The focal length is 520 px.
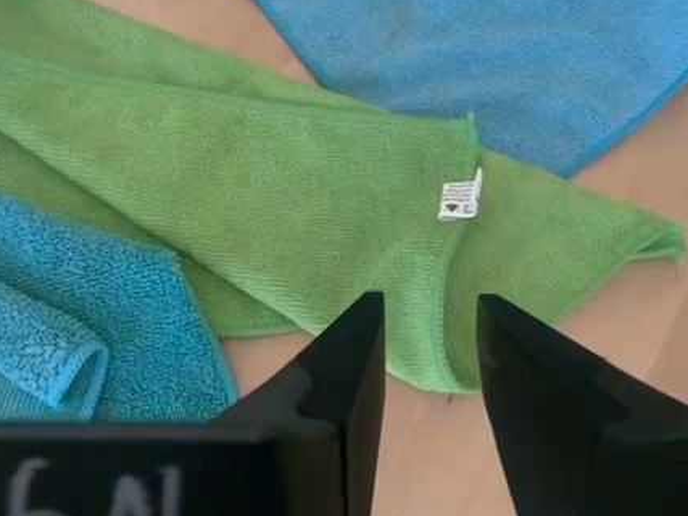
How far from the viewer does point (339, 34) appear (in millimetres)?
275

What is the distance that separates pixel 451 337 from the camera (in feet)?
0.778

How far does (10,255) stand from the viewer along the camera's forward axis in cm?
23.7

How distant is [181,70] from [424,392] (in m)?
0.195

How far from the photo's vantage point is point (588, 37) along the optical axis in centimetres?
27.5

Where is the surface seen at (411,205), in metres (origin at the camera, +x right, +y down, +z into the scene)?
(0.032, -0.025, 0.246)

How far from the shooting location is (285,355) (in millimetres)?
244

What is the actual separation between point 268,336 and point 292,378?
0.177 metres

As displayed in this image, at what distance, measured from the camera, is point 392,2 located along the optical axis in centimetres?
27.9

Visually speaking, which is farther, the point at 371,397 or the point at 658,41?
the point at 658,41

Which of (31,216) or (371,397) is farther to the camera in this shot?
(31,216)

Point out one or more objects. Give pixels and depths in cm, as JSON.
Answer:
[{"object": "lime green towel", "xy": [266, 165], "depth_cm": 25.3}, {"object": "white tag", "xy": [463, 197], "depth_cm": 23.7}]

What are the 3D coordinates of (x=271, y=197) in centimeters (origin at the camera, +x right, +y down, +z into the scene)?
(-3.4, -2.8, 25.0)

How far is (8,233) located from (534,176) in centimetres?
24.1

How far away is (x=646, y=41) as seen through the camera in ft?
0.891

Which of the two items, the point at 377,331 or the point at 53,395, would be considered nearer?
the point at 377,331

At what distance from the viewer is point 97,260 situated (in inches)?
9.16

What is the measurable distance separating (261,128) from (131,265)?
87 millimetres
